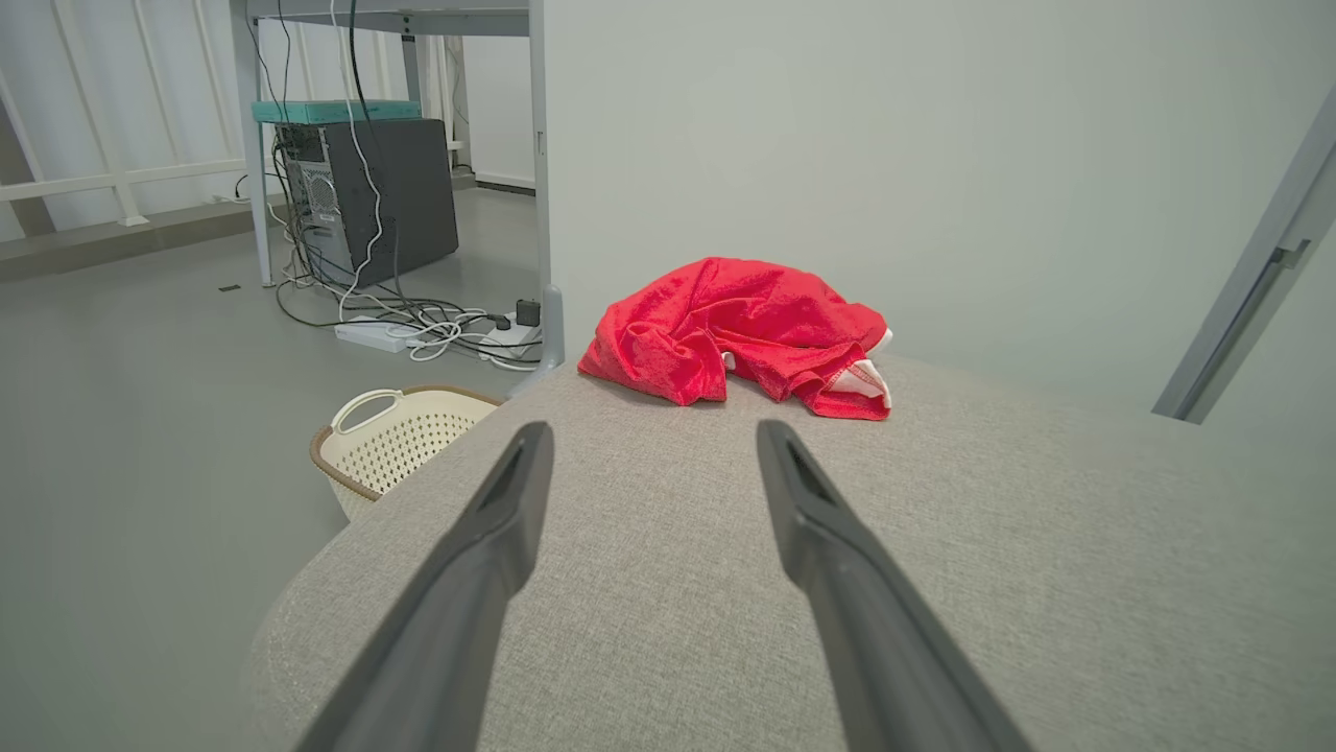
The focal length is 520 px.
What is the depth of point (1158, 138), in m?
0.57
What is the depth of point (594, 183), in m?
0.88
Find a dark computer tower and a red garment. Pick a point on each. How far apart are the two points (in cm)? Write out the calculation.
Dark computer tower: pixel (405, 153), depth ≈ 144.0 cm
Red garment: pixel (754, 309), depth ≈ 44.6 cm
Offset in the image plane ≈ 97.7 cm
Depth offset = 144.0 - 44.6 = 99.4 cm
Distance = √(offset in the image plane² + depth offset²) = √(97.7² + 99.4²) = 139.4 cm
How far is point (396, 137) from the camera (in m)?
1.39
